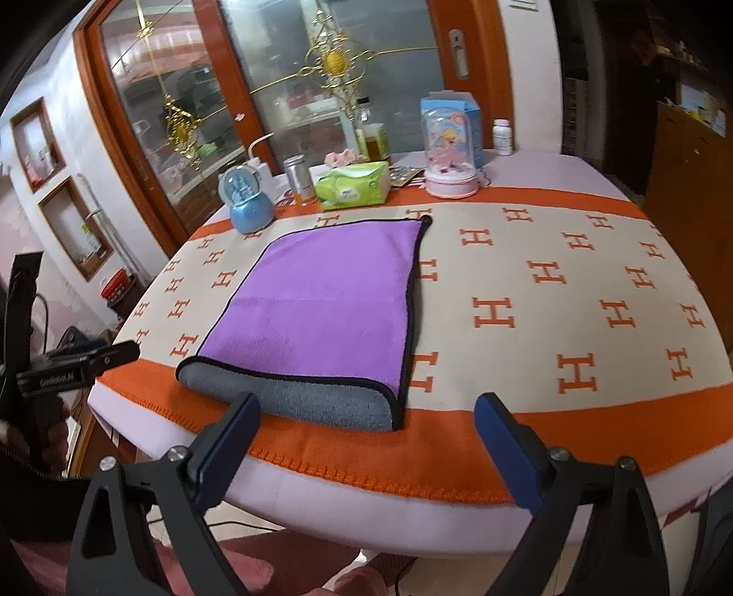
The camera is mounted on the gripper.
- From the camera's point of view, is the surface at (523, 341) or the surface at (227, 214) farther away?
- As for the surface at (227, 214) and the surface at (523, 341), the farther away is the surface at (227, 214).
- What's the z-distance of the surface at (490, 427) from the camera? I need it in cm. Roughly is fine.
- The camera is separated from the surface at (490, 427) by 10 cm.
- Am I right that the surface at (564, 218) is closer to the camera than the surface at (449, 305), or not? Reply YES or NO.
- NO
